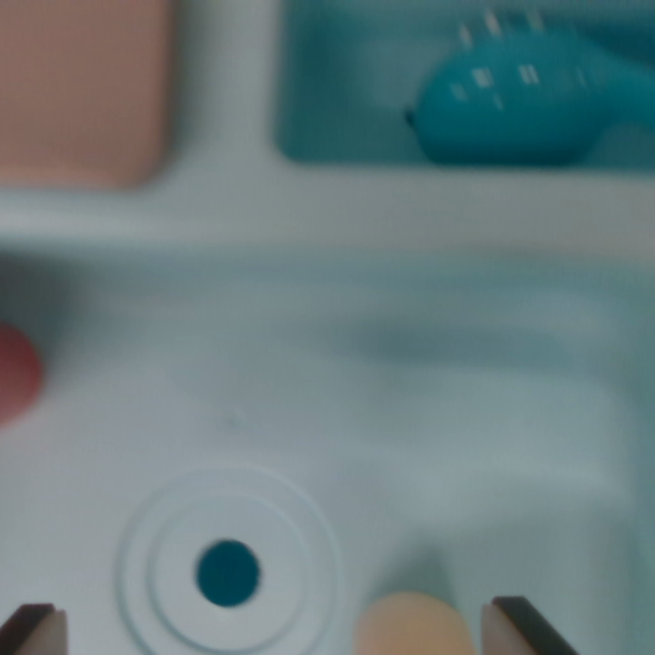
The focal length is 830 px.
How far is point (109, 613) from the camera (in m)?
0.230
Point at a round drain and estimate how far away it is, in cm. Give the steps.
Location: (232, 562)
Edge pixels: (120, 562), (337, 562)
Apparent size = 337 - 120 = 217 px
Actual size ≈ 5.9 cm
Distance from the camera = focal length × actual size / apparent size = 830 × 5.9 / 217 = 22.6 cm
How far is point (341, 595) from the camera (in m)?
0.227
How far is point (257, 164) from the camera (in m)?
0.162
